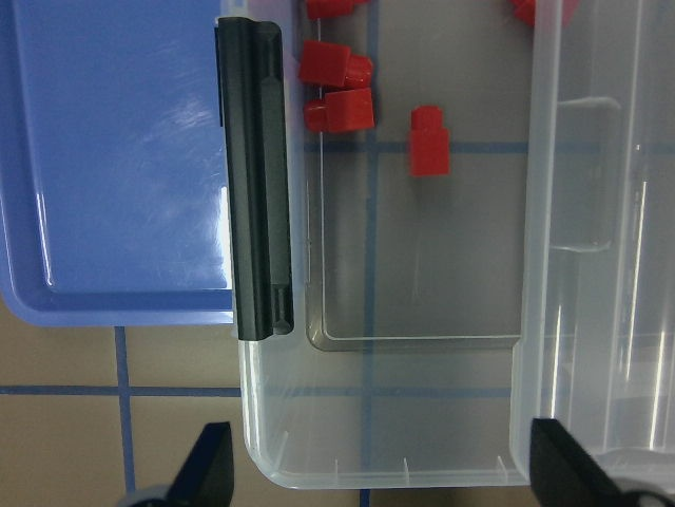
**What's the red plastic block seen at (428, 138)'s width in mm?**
It measures about 32 mm.

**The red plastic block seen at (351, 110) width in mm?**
About 32 mm, judging by the image.

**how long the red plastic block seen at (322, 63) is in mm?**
Roughly 58 mm at its longest.

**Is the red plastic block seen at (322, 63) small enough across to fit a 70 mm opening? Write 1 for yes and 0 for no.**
1

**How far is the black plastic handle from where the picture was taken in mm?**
Looks like 257 mm.

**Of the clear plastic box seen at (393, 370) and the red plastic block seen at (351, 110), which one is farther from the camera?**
The clear plastic box, I'd say.

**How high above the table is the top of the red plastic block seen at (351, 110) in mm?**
Its top is 39 mm up.

